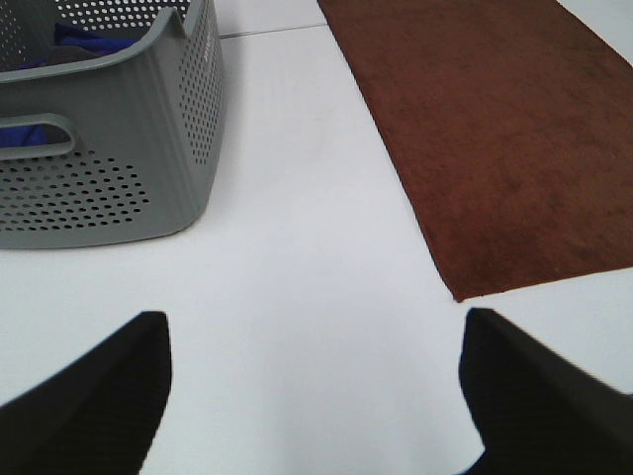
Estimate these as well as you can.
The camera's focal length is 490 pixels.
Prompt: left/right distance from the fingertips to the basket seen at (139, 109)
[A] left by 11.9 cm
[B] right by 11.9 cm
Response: [A] left by 11.9 cm

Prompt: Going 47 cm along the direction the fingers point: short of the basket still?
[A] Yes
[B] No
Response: [B] No

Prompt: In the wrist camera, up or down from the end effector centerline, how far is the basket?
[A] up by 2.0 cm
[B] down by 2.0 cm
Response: [A] up by 2.0 cm

